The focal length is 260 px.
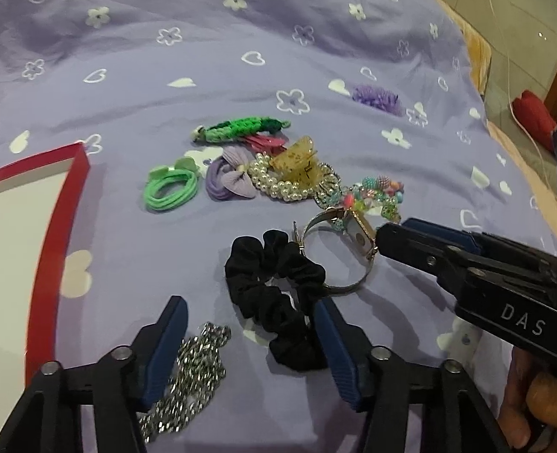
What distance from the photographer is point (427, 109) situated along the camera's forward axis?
19.37 inches

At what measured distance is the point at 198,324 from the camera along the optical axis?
13.8 centimetres

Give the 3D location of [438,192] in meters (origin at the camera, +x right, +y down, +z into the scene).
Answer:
(0.185, -0.040, 0.263)

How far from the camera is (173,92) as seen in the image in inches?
10.77

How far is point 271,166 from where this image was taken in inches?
8.31

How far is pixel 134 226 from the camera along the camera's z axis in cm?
17.2

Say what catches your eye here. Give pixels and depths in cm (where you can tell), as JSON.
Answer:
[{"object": "pearl bracelet", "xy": [275, 179]}, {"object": "silver chain", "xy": [187, 381]}, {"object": "green braided band", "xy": [245, 129]}, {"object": "black scrunchie", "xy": [275, 290], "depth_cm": 13.6}, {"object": "purple bow", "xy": [229, 176], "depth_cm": 19.9}, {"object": "red box", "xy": [49, 227], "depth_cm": 12.4}]

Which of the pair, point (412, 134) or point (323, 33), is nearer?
point (412, 134)

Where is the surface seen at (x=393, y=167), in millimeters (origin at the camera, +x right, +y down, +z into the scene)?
(128, -65, 266)

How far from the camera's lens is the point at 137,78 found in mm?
277

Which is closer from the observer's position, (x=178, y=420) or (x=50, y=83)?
(x=178, y=420)

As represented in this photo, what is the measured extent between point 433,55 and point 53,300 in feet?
2.663

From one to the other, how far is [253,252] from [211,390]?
0.083 meters

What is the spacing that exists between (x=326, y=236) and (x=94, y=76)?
0.379 m

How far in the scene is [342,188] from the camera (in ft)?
0.765

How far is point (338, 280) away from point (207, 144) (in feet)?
0.554

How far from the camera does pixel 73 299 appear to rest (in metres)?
0.126

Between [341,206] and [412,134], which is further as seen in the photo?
[412,134]
